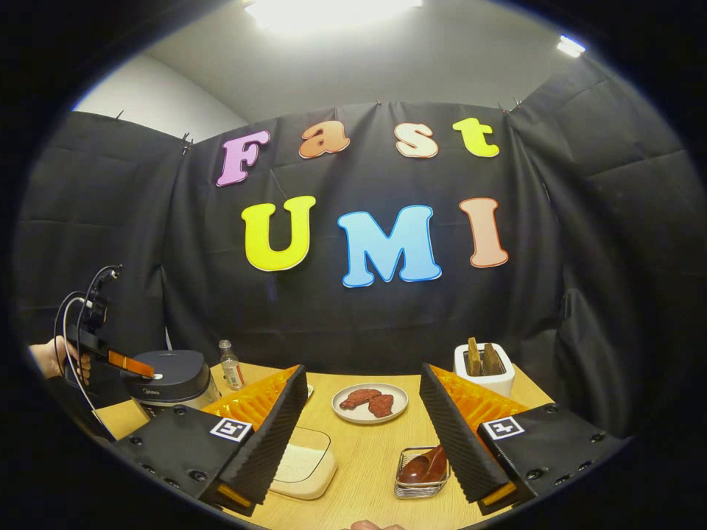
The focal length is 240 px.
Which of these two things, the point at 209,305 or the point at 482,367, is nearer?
the point at 482,367

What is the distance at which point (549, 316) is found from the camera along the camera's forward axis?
68.7 cm

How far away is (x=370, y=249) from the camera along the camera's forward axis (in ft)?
2.717

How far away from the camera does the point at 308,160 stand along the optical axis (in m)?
0.890

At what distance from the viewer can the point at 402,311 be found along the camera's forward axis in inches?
31.64

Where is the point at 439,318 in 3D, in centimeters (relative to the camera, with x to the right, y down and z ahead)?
(30.8, 21.8, 78.6)

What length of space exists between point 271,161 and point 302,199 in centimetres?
29.1

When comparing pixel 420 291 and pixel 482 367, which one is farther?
pixel 420 291

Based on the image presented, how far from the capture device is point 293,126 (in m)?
0.926

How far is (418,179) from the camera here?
2.739ft

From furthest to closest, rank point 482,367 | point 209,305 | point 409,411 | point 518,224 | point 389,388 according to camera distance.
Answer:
point 209,305 > point 518,224 > point 389,388 > point 409,411 > point 482,367

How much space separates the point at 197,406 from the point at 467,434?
0.514 m

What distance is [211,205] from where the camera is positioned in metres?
0.910

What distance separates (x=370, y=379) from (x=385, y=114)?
1.257 meters

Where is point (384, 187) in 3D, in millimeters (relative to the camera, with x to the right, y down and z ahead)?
(114, -336, 845)

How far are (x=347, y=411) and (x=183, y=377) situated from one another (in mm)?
416

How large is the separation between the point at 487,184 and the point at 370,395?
0.971 meters

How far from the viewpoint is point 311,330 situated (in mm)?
835

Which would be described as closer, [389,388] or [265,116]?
[389,388]

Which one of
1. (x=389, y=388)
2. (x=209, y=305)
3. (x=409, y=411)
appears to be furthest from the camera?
(x=209, y=305)

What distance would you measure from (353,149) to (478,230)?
2.034ft

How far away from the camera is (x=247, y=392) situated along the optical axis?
0.097 m

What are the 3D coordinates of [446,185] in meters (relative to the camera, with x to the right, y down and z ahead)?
(0.360, -0.358, 0.822)
